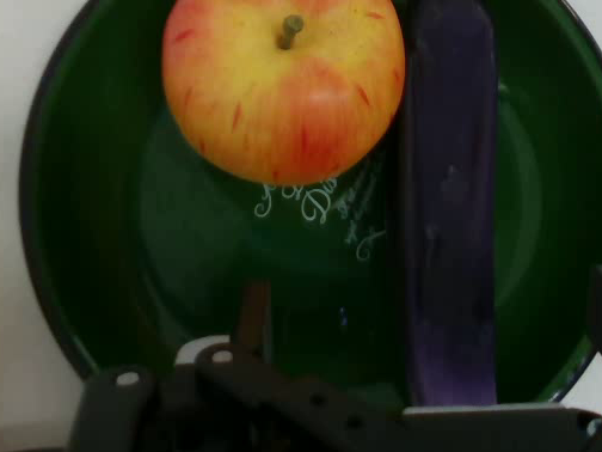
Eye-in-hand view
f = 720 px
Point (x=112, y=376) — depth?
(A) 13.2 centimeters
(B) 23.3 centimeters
A
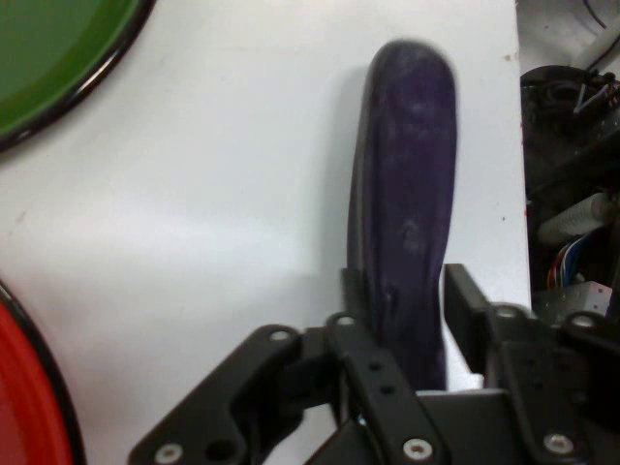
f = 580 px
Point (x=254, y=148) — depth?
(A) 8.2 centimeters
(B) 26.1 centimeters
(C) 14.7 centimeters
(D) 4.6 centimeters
B
